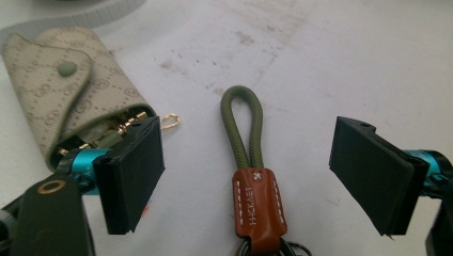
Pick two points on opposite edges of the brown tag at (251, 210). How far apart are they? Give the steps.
True span ≈ 2.2 cm
Edge pixels: (235, 212), (282, 209)
Span in the image = √((282 − 235)² + (212 − 209)²) = 47 px
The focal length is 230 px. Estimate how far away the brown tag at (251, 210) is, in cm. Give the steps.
Depth = focal length × true span ÷ span in the image = 230 × 2.2 ÷ 47 = 10.8 cm
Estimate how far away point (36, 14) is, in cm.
20.0
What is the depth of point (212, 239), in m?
0.113
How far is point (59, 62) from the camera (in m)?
0.138
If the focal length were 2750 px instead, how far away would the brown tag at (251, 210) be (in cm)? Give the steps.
Depth = focal length × true span ÷ span in the image = 2750 × 2.2 ÷ 47 = 128.7 cm
